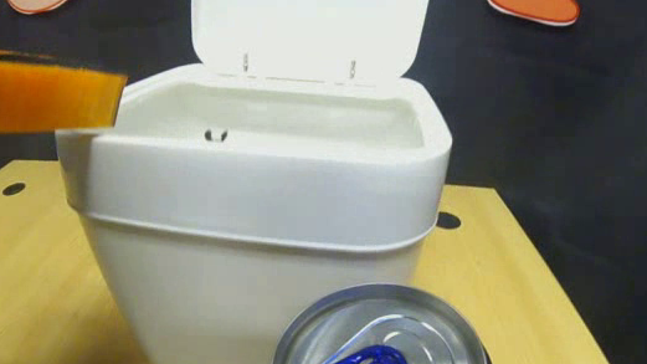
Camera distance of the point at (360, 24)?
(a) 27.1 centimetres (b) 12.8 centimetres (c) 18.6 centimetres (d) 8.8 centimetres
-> a
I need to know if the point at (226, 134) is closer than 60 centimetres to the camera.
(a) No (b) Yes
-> b
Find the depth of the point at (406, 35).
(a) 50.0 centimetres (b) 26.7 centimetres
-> b
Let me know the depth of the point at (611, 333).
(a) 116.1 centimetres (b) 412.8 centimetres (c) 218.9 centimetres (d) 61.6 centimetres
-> d
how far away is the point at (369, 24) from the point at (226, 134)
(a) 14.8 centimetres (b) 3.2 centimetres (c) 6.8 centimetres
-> a
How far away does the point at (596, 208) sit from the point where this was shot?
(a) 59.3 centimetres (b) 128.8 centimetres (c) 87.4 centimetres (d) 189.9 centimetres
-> a
